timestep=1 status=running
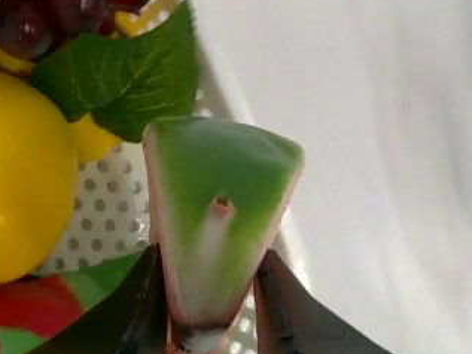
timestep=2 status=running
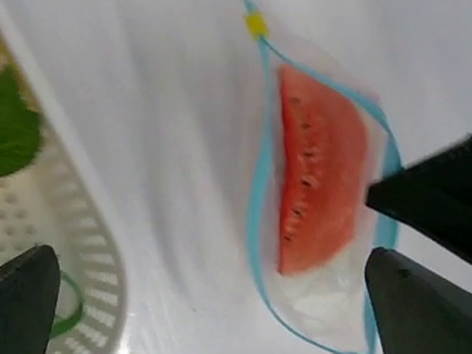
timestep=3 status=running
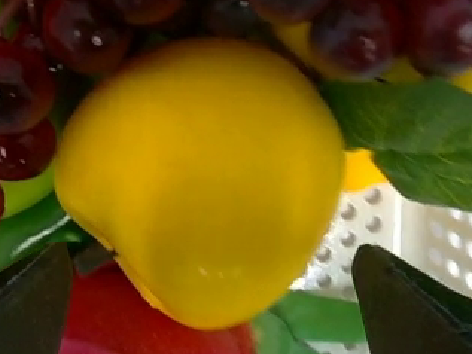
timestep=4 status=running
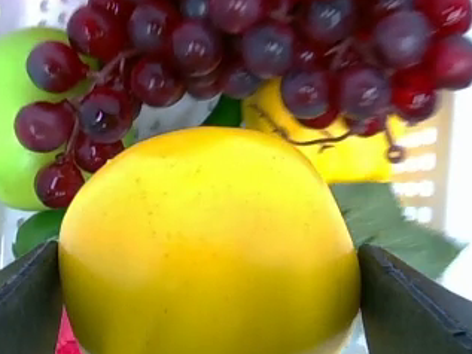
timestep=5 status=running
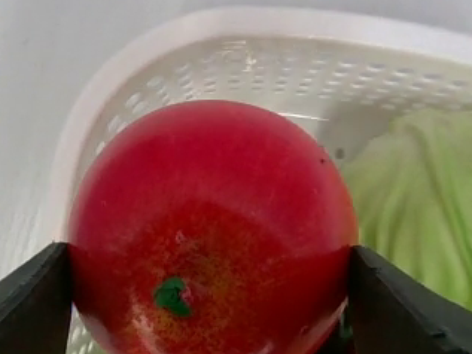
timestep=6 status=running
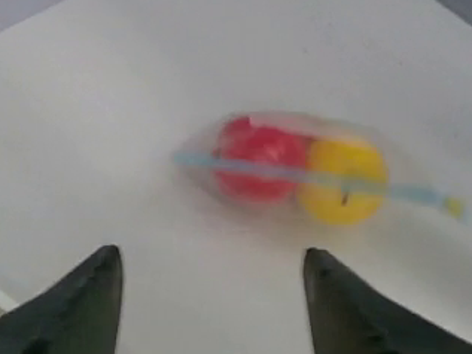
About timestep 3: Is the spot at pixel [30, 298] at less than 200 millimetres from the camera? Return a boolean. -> true
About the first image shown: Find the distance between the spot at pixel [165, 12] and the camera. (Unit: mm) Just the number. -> 234
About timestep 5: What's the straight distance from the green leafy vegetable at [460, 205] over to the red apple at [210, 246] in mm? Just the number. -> 136
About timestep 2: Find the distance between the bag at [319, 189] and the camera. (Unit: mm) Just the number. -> 406
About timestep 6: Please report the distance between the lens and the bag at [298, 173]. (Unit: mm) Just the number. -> 477
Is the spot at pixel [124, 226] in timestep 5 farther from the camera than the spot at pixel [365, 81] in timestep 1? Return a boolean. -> false
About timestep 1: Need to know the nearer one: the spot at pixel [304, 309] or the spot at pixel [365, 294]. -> spot at pixel [304, 309]
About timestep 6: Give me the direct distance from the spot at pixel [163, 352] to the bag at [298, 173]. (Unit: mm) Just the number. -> 180
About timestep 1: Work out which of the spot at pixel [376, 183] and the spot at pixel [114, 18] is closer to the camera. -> spot at pixel [114, 18]
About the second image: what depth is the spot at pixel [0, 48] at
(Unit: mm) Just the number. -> 305
